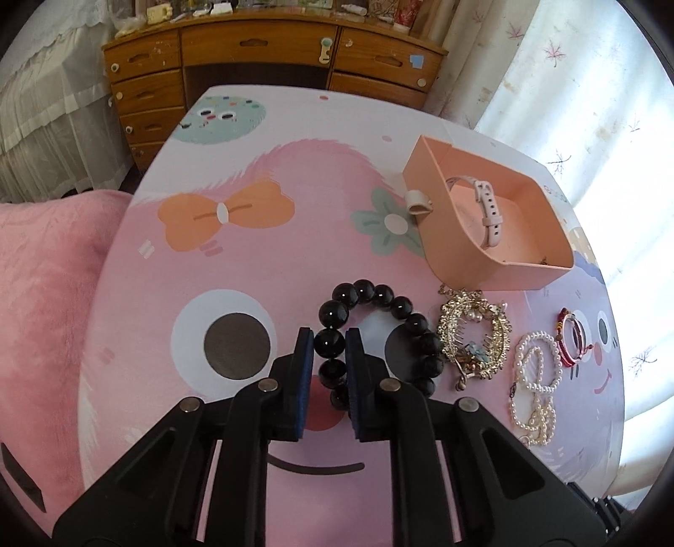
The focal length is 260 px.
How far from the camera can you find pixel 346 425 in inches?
5.13

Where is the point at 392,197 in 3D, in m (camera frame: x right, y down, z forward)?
(0.056, -0.060, 0.225)

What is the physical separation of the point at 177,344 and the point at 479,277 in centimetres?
20.9

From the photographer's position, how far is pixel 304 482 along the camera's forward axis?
0.11m

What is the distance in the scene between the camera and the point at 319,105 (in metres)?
0.29

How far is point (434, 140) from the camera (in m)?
0.20

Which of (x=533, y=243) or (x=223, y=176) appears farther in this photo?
(x=533, y=243)

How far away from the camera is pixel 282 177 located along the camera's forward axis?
8.39 inches

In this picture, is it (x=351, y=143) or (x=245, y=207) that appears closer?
(x=245, y=207)

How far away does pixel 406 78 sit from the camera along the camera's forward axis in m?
0.66

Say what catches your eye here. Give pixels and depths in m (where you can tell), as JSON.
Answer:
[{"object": "pale pink watch", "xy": [484, 202], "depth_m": 0.162}, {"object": "peach box", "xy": [497, 256]}, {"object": "gold hair comb", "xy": [473, 336], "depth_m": 0.170}, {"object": "black bead bracelet", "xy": [381, 296]}, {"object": "wooden dresser", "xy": [269, 55], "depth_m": 0.583}, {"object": "pink cushion", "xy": [46, 274]}]

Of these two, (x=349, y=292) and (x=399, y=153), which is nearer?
(x=349, y=292)

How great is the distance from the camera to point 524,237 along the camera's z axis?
0.789 feet

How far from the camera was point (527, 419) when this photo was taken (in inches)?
5.54

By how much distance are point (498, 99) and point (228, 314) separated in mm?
662

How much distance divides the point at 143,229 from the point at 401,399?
208 millimetres

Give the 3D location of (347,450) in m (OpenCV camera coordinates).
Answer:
(0.010, 0.109, 0.123)

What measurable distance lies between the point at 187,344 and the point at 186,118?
26.5 cm
